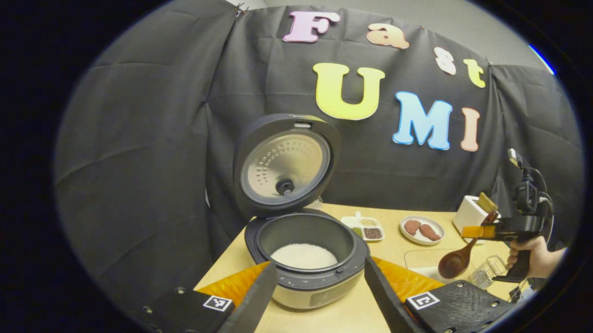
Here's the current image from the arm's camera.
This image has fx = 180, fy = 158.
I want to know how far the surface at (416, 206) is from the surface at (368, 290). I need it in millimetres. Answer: 808 millimetres
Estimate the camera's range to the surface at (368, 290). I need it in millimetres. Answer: 334 millimetres
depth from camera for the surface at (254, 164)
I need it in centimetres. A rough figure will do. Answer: 36 centimetres
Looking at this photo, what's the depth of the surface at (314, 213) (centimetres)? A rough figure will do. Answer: 45 centimetres
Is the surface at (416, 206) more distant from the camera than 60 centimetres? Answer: Yes
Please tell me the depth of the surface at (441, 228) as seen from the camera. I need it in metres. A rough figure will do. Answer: 0.55 metres
